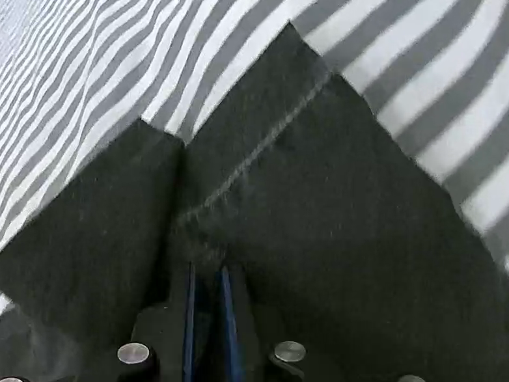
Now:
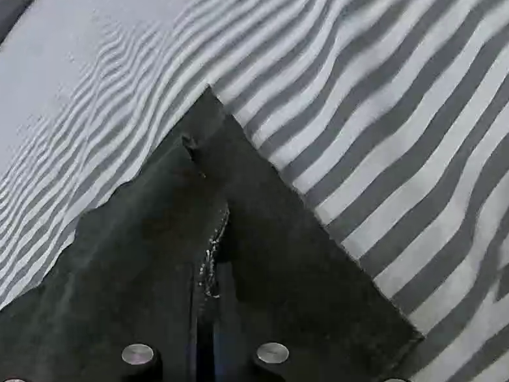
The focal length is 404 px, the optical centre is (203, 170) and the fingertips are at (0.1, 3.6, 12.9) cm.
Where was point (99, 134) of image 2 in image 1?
[104, 85]
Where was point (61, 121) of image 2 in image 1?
[50, 65]
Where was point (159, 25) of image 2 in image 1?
out of view
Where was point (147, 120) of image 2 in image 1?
[179, 69]
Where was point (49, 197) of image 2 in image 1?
[40, 172]
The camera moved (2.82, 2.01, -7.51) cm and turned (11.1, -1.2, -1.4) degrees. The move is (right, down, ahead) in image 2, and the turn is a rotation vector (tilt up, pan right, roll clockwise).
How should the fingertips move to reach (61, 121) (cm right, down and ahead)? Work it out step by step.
Match in image 1: (50, 65)
Lens distortion: too large to triangulate
Estimated depth ≈ 33.8 cm
Right of the camera ≈ -12.5 cm
Down from the camera ≈ -4.3 cm
From the fingertips = (right, down, depth) - fingertips = (-12.5, -4.3, 33.8) - (0.1, 3.6, 12.9) = (-12.6, -7.9, 20.9) cm
Would closing now pinch that exact spot? no
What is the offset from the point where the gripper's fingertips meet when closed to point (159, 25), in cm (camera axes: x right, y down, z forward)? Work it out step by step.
Match in image 1: out of view, so can't triangulate
Estimated depth ≈ 29.6 cm
Right of the camera ≈ -3.4 cm
Down from the camera ≈ -11.2 cm
From the fingertips = (right, down, depth) - fingertips = (-3.4, -11.2, 29.6) - (0.1, 3.6, 12.9) = (-3.5, -14.8, 16.7) cm
Would closing now pinch that exact spot? no
